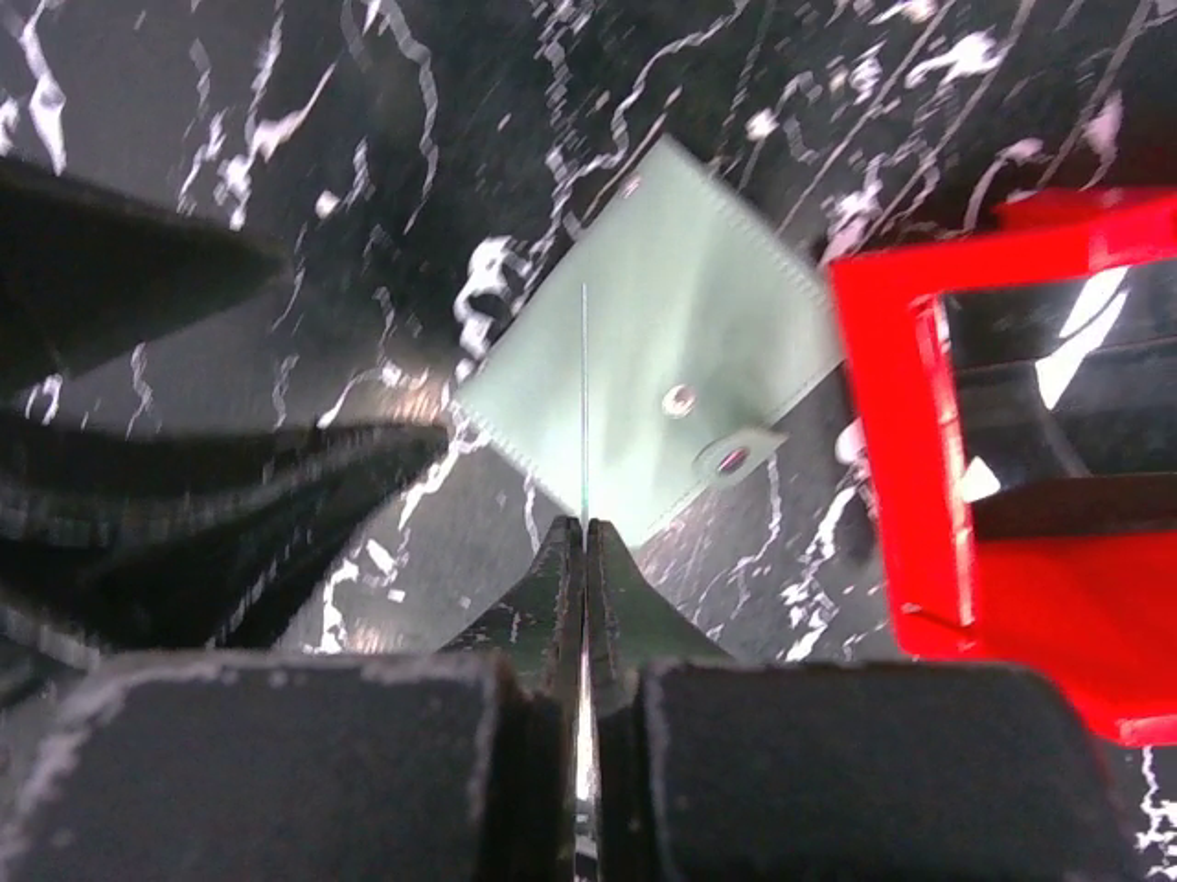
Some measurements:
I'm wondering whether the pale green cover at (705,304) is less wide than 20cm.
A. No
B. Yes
B
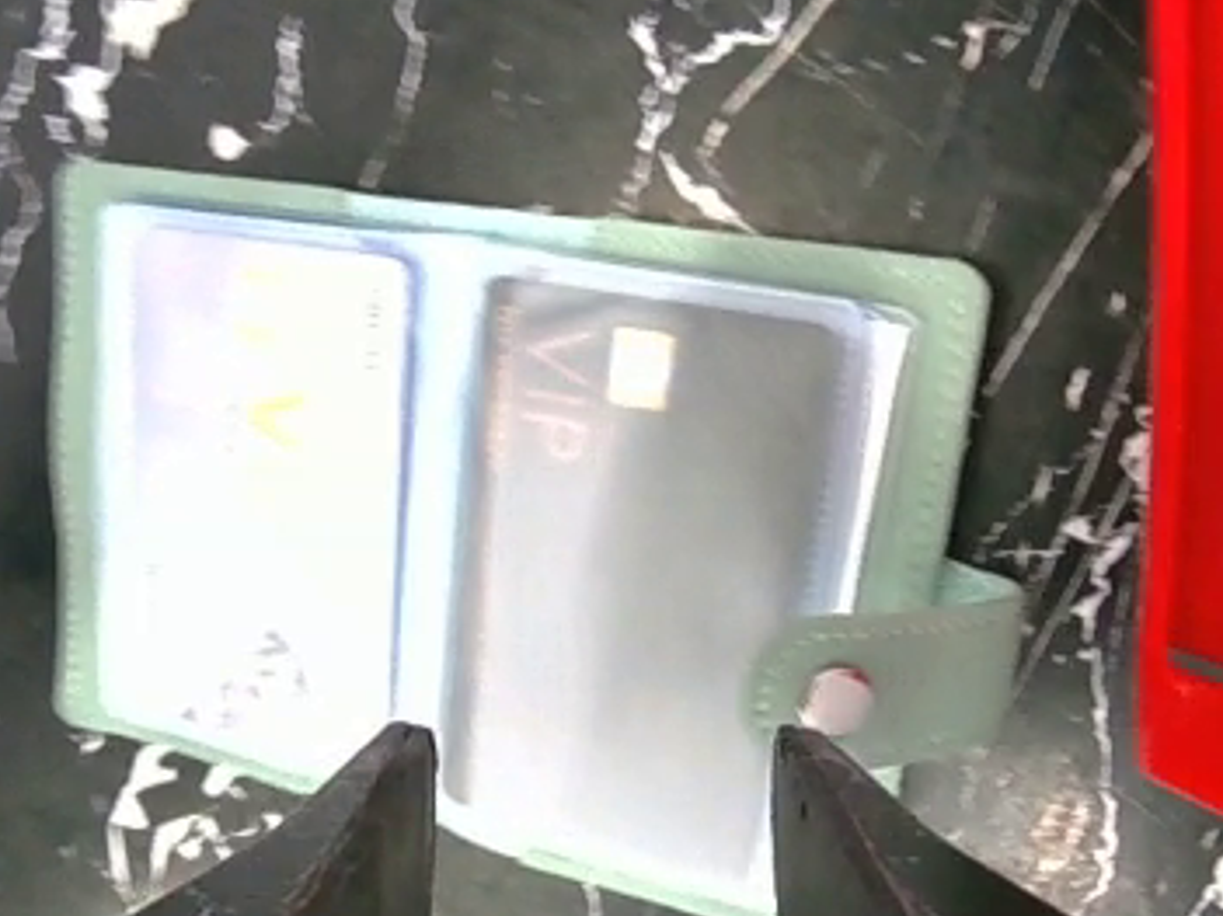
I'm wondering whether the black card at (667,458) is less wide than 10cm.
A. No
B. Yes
B
